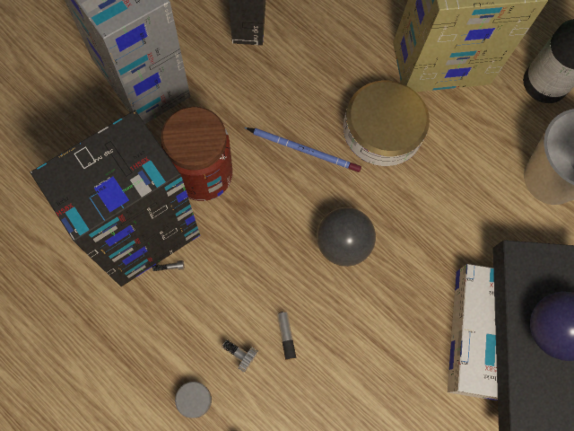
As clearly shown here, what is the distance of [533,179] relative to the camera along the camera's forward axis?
64.6cm

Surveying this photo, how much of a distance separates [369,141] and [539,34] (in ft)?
0.841

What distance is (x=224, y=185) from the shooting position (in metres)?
0.636

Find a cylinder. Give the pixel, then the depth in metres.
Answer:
[193,400], 0.574 metres

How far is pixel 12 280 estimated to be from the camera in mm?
621

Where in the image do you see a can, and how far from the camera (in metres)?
(386,123), 0.648 metres

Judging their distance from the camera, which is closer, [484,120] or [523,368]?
[523,368]

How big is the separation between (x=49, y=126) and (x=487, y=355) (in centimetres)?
48.9

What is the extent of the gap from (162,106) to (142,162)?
0.199 meters

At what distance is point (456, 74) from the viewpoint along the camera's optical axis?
0.674m

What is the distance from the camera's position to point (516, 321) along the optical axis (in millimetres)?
562

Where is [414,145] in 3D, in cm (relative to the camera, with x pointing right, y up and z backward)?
(12.8, 7.0, -64.4)

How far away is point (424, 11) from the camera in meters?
0.596

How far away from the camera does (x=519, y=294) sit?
0.569 metres

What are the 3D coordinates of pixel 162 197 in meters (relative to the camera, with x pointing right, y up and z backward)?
(-0.096, 0.014, -0.497)

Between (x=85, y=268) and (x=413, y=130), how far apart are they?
0.352m

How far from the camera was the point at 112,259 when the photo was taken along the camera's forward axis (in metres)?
0.545

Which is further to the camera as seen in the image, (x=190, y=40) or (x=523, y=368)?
(x=190, y=40)

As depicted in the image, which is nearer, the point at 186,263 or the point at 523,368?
the point at 523,368
